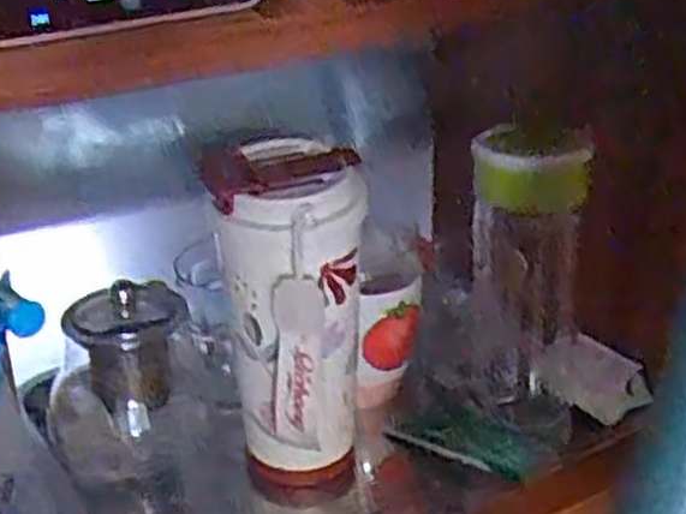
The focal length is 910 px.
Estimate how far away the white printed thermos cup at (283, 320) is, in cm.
54.1
